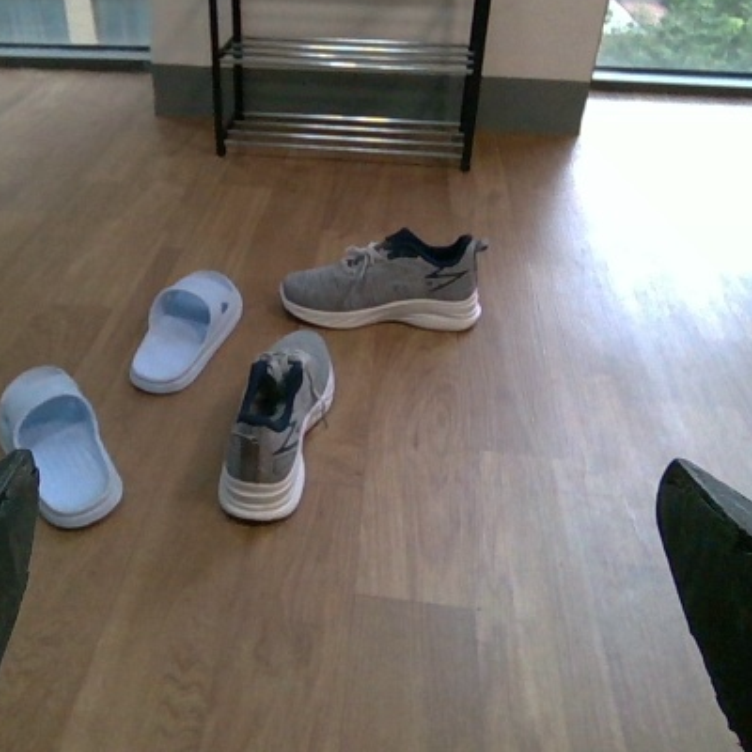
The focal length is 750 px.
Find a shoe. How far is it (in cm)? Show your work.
Position in the image: (393, 281)
Edge pixels: (286, 277), (476, 281)
Span in the image = sqrt((476 - 286)**2 + (281 - 277)**2) = 190 px
Real span ~ 24.6 cm
Distance = focal length * real span / span in the image = 750 * 24.6 / 190 = 97.1 cm
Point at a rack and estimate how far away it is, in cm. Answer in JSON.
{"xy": [444, 140], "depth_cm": 159.7}
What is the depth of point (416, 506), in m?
0.76
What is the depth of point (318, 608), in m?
0.66
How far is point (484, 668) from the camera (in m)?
0.62
